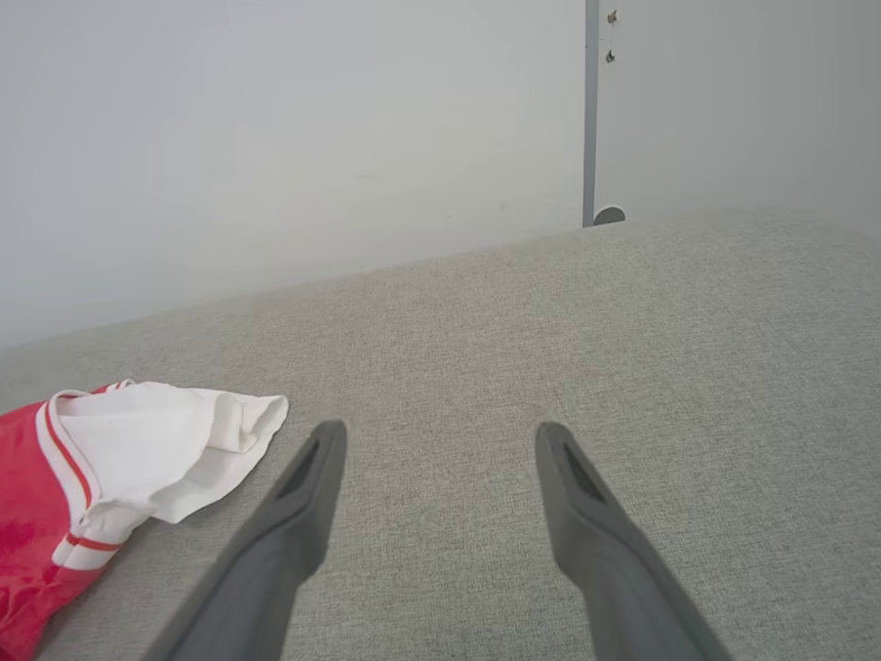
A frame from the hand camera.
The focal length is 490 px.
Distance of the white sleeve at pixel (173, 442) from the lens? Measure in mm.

About 263 mm

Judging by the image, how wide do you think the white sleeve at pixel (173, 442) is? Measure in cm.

About 10.3 cm

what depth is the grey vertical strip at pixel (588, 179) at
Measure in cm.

About 60.1 cm

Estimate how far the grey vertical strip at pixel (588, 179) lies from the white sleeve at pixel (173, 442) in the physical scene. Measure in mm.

About 542 mm

